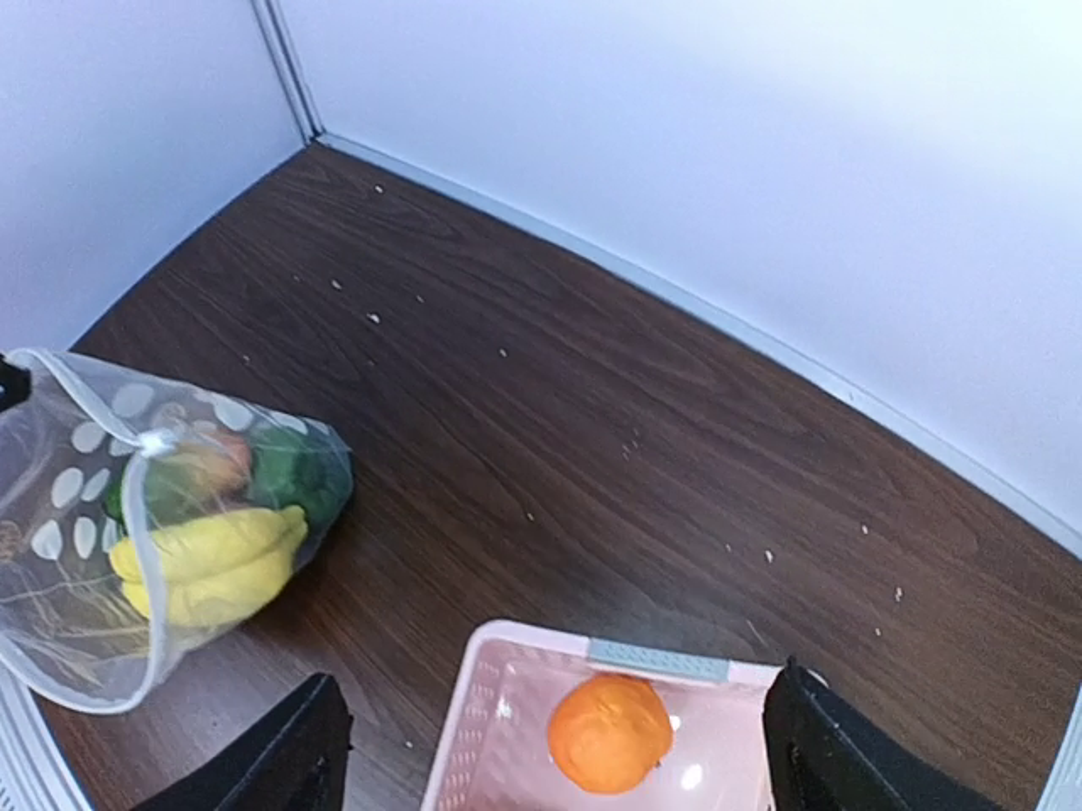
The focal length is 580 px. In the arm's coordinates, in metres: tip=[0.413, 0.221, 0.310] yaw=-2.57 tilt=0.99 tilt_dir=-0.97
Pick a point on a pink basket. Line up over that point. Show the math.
Pink basket: at (494, 764)
Spot straight below the gripper: (577, 727)
Error right in the picture ≈ -0.057 m
Error up in the picture ≈ -0.025 m
Picture right, in the arm's axes = (cos(yaw), sin(yaw)) = (cos(-2.57), sin(-2.57)) = (-0.841, -0.541)
Picture up, in the arm's axes = (-sin(yaw), cos(yaw)) = (0.541, -0.841)
Move = error right · picture right + error up · picture up = -0.057 · (-0.841, -0.541) + (-0.025) · (0.541, -0.841) = (0.034, 0.052) m
Target = tip + move = (0.413, 0.221) + (0.034, 0.052) = (0.447, 0.273) m
Distance to move = √(0.034² + 0.052²) = 0.062 m
Lined up to begin with (within 0.02 m)? 0.062 ≥ 0.02, so no
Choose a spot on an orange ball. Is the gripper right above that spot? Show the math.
Orange ball: at (611, 730)
Spot straight below the gripper: (577, 727)
Error right in the picture ≈ 0.018 m
Error up in the picture ≈ -0.003 m
Picture right, in the arm's axes = (cos(yaw), sin(yaw)) = (cos(-2.57), sin(-2.57)) = (-0.841, -0.541)
Picture up, in the arm's axes = (-sin(yaw), cos(yaw)) = (0.541, -0.841)
Move = error right · picture right + error up · picture up = 0.018 · (-0.841, -0.541) + (-0.003) · (0.541, -0.841) = (-0.017, -0.007) m
Target = tip + move = (0.413, 0.221) + (-0.017, -0.007) = (0.396, 0.214) m
Distance to move = √((-0.017)² + (-0.007)²) = 0.018 m
Lined up (within 0.02 m)? 0.018 < 0.02, so yes
